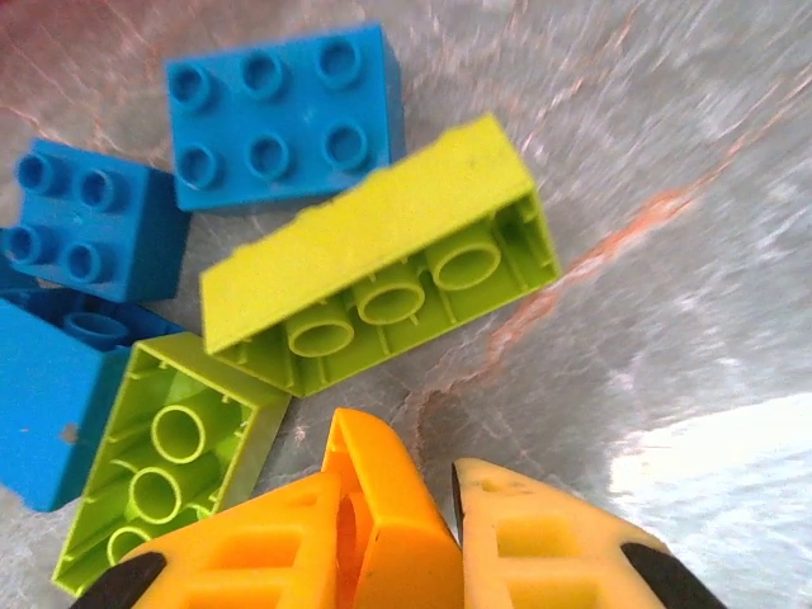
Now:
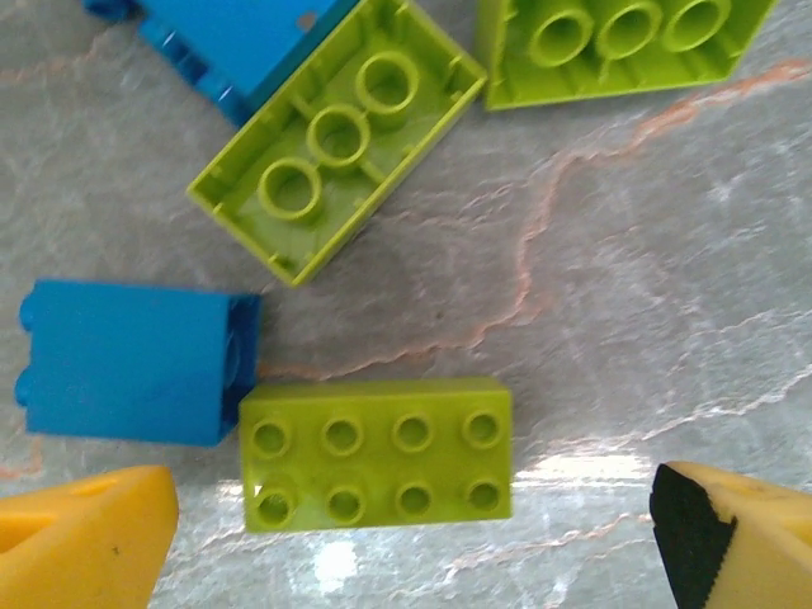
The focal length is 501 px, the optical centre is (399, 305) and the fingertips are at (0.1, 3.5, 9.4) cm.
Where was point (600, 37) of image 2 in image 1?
[363, 319]
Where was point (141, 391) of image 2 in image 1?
out of view
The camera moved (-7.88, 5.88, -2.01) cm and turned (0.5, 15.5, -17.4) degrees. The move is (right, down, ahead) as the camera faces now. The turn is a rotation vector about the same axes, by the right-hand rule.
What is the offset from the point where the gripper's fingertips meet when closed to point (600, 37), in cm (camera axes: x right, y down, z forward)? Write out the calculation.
In image 1: (363, 319)
Lens distortion: small
Without the rotation = (363, 319) rotated by (-0.5, -15.5, 17.4) degrees = (219, 291)
Shift in x = 219 - 600 = -381 px
Pixels from centre = 219 - 399 = -180 px
Depth = (focal length × move right - pixels from centre × move ahead) / shift = (501 × (-7.88) - (-180) × (-2.01)) / (-381) = (-3947.88 - 361.8) / (-381) = -4309.68 / (-381) = 11.3 cm
Right of the camera = (x - centre x) × depth / focal length = (600 - 399) × 11.3 / 501 = 4.5 cm
Down from the camera = (y - centre y) × depth / focal length = (37 - 305) × 11.3 / 501 = -6.0 cm
Offset = (right, down, depth) - fingertips = (4.5, -6.0, 11.3) - (0.1, 3.5, 9.4) = (4.4, -9.5, 1.9) cm
Is that point where the fingertips would close? no
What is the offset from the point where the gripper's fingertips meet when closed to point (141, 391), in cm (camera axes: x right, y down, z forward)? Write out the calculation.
In image 1: out of view, so can't triangulate
Depth by eye ≈ 10.2 cm
Right of the camera = (x - centre x) × depth / focal length = (141 - 399) × 10.2 / 501 = -5.3 cm
Down from the camera = (y - centre y) × depth / focal length = (391 - 305) × 10.2 / 501 = 1.8 cm
Offset = (right, down, depth) - fingertips = (-5.3, 1.8, 10.2) - (0.1, 3.5, 9.4) = (-5.4, -1.7, 0.8) cm
Is that point where the fingertips would close? no
